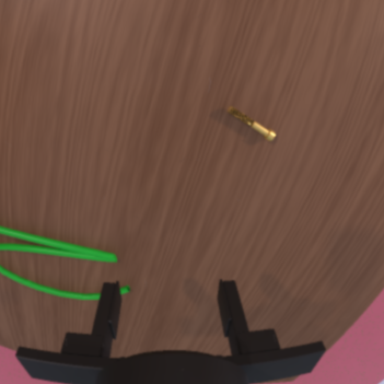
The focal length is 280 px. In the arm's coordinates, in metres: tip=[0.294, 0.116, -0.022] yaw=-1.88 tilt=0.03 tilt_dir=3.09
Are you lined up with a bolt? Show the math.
Bolt: pixel (253, 124)
Going straight down, the gripper lands at: (167, 216)
Offset right in the image ≈ 0.057 m
Offset up in the image ≈ 0.072 m
Image right, in the arm's axes = (cos(yaw), sin(yaw)) = (cos(-1.88), sin(-1.88)) = (-0.304, -0.953)
Image up, in the arm's axes = (-sin(yaw), cos(yaw)) = (0.953, -0.304)
Move = offset right * image right + offset up * image up = 0.057 * (-0.304, -0.953) + 0.072 * (0.953, -0.304) = (0.051, -0.076) m
New position = tip + move = (0.294, 0.116) + (0.051, -0.076) = (0.345, 0.040) m
Length of the move = sqrt(0.051^2 + (-0.076)^2) = 0.092 m
Lined up (within 0.02 m)? 0.092 >= 0.02, so no
